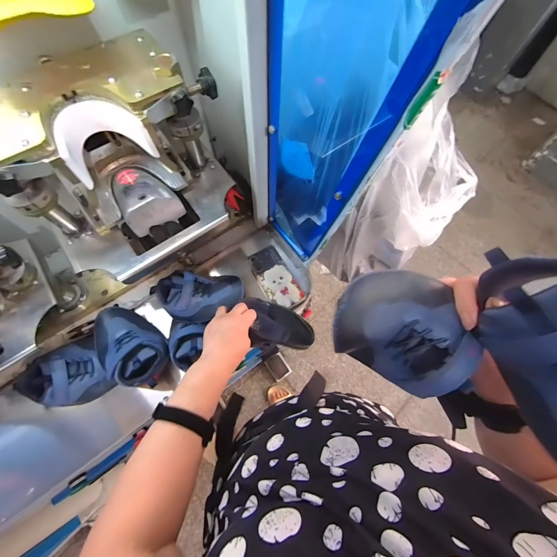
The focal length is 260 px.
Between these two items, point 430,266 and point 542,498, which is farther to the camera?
point 430,266

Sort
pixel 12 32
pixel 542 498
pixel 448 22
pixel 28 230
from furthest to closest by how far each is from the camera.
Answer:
pixel 28 230
pixel 12 32
pixel 542 498
pixel 448 22

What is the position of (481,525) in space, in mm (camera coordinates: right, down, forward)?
(137, 167, 176)

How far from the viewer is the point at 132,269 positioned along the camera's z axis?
0.425 meters

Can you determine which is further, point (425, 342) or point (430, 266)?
point (430, 266)

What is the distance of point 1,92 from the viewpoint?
1.074 ft

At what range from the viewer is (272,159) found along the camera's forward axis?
459 mm

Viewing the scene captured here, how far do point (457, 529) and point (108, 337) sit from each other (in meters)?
0.590

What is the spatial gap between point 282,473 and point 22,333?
0.476m

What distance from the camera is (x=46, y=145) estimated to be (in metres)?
0.309

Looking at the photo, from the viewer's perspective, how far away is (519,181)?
2.068 m

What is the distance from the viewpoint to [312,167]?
14.89 inches

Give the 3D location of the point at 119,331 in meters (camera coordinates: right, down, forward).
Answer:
(-0.331, 0.109, 0.535)

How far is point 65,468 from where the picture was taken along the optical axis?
792 mm

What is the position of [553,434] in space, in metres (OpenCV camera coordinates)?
(0.212, 0.121, 0.202)

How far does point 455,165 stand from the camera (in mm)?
439

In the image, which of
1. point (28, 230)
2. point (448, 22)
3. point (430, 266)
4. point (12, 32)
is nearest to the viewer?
point (448, 22)

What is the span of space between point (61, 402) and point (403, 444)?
0.583 metres

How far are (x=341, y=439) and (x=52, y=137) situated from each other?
498 mm

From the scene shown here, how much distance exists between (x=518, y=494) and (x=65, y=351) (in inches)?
26.49

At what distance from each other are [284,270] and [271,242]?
0.462ft

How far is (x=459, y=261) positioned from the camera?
5.344 ft

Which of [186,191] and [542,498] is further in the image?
[186,191]
